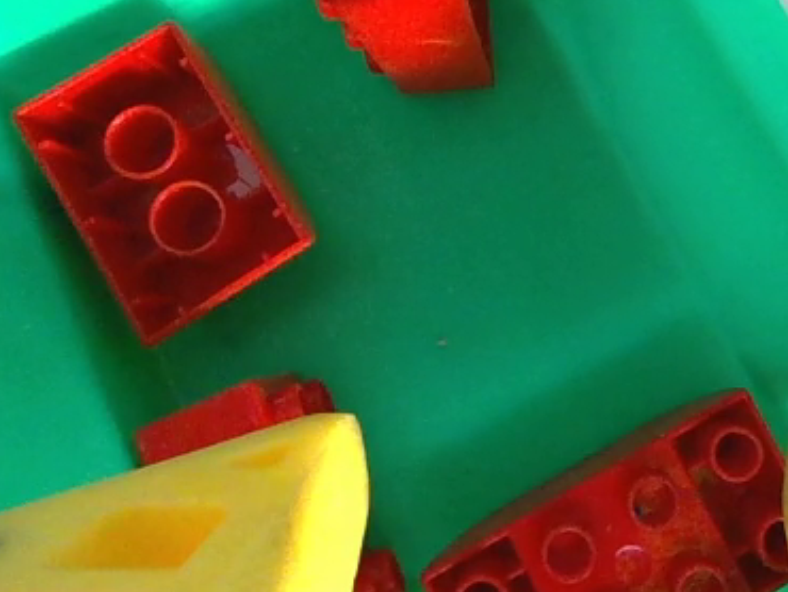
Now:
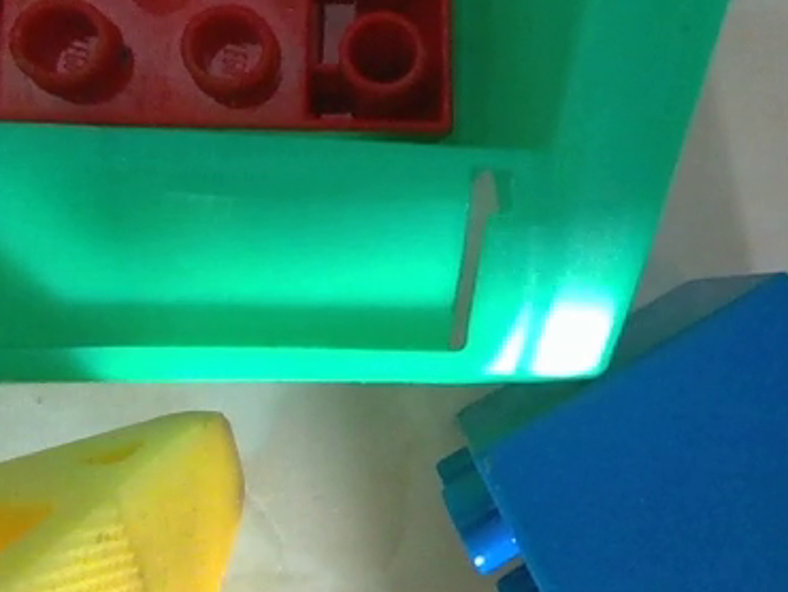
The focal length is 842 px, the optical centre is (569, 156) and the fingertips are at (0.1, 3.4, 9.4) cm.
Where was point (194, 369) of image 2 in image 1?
out of view
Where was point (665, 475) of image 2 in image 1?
out of view
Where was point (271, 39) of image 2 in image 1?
[705, 560]
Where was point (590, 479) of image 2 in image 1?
out of view
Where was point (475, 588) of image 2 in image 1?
out of view
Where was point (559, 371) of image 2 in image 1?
out of view
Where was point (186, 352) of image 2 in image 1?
out of view
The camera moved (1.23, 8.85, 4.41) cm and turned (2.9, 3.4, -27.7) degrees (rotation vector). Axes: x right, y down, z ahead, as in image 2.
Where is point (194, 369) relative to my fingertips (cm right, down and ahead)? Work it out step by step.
Same point in image 1: out of view, so can't triangulate
Depth ≈ 7.7 cm
Right of the camera = (x - centre x) × depth / focal length = (194 - 569) × 7.7 / 842 = -3.4 cm
Down from the camera = (y - centre y) × depth / focal length = (369 - 156) × 7.7 / 842 = 1.9 cm
From the fingertips = (right, down, depth) - fingertips = (-3.4, 1.9, 7.7) - (0.1, 3.4, 9.4) = (-3.5, -1.5, -1.7) cm
Would closing now pinch that exact spot? no
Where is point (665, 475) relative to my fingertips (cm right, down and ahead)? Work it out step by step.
Same point in image 1: out of view, so can't triangulate
Depth ≈ 8.4 cm
Right of the camera = (x - centre x) × depth / focal length = (665 - 569) × 8.4 / 842 = 1.0 cm
Down from the camera = (y - centre y) × depth / focal length = (475 - 156) × 8.4 / 842 = 3.2 cm
From the fingertips = (right, down, depth) - fingertips = (1.0, 3.2, 8.4) - (0.1, 3.4, 9.4) = (0.9, -0.2, -1.0) cm
Would closing now pinch that exact spot? yes
